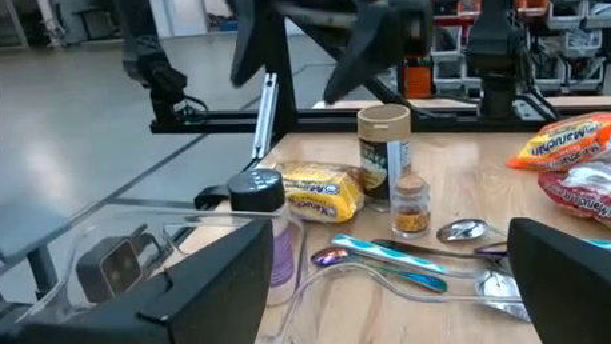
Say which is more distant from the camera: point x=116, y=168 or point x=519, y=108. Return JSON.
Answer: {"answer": "point x=116, y=168"}
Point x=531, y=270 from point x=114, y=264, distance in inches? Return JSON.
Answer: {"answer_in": 15.0}
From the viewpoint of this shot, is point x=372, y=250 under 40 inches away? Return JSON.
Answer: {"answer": true}
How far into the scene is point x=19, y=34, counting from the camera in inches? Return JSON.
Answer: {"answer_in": 213.0}
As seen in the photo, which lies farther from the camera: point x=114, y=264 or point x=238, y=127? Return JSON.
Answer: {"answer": "point x=238, y=127"}
